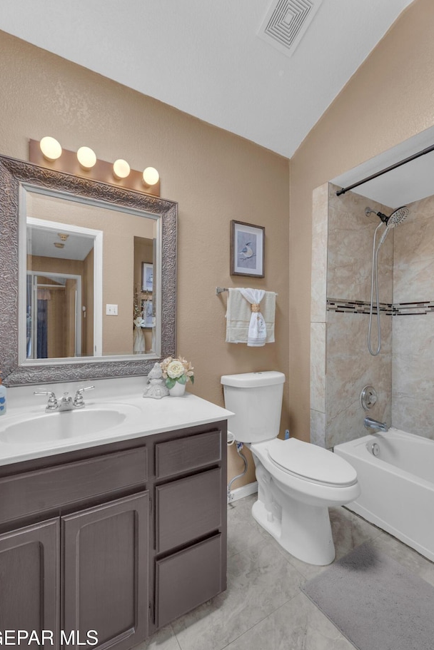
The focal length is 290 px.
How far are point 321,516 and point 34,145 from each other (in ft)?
7.26

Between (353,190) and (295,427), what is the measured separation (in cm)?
173

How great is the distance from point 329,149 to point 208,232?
0.95 metres

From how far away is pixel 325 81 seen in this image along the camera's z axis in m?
1.74

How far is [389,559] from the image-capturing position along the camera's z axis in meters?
1.50

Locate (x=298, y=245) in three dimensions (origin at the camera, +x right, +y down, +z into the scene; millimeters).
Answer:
(587, -575, 2120)

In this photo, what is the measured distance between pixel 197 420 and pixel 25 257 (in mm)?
1036

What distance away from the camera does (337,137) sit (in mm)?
1839

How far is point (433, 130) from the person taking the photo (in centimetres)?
144

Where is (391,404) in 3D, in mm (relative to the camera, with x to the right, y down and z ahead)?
(1424, 648, 2402)

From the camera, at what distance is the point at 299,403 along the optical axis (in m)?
2.12

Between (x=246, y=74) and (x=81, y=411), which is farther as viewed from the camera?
(x=246, y=74)

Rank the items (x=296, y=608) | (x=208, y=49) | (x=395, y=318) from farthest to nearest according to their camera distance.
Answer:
(x=395, y=318)
(x=208, y=49)
(x=296, y=608)

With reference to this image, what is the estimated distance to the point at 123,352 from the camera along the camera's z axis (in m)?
1.53

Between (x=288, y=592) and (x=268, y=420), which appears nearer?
(x=288, y=592)

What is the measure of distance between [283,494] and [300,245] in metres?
1.59

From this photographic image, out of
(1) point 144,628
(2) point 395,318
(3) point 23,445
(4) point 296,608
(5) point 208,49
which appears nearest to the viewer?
(3) point 23,445

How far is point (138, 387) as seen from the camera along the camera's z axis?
5.08ft

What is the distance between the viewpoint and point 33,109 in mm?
1320

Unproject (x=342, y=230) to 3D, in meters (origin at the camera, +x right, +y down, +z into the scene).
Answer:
(0.85, -0.64, 1.99)

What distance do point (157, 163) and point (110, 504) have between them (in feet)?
5.36

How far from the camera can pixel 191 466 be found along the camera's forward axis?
3.65 feet

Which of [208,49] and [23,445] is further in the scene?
[208,49]
